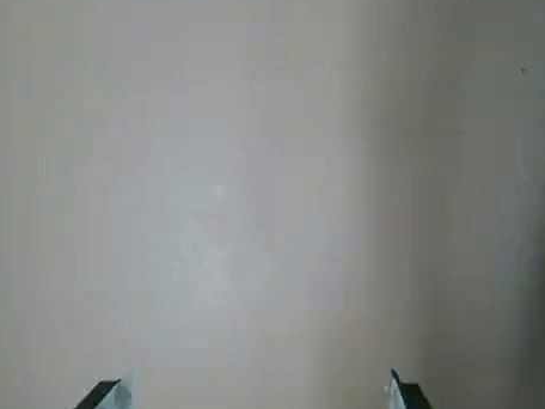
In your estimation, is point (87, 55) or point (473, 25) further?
point (87, 55)

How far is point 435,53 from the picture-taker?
1.604 feet

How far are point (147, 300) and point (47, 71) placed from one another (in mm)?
282

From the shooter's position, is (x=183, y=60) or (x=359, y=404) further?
(x=359, y=404)

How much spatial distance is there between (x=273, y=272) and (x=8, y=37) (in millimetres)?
386

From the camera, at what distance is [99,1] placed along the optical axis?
50.6cm

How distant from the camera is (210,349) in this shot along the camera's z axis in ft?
1.873

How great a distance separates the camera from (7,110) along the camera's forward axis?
1.754ft

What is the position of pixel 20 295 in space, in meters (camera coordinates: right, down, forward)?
(-0.313, 0.114, 0.577)

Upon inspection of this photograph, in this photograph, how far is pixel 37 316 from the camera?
580 mm

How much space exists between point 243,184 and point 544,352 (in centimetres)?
41.5

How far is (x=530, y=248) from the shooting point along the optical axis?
1.698 feet

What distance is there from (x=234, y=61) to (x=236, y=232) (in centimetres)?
18.7

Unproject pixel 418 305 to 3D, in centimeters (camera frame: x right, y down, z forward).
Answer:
(17.5, 12.1, 54.0)

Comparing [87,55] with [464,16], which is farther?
[87,55]

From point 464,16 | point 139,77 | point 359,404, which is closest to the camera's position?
point 464,16

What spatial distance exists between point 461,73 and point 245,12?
0.235 metres

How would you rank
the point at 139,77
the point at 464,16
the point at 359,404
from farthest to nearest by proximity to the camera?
the point at 359,404 → the point at 139,77 → the point at 464,16

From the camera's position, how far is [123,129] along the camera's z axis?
52.9cm

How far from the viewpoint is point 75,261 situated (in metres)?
0.563

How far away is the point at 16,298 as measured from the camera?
578 millimetres

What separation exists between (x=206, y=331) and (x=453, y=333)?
11.88 inches

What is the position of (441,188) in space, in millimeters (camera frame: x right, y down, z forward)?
(188, -18, 513)
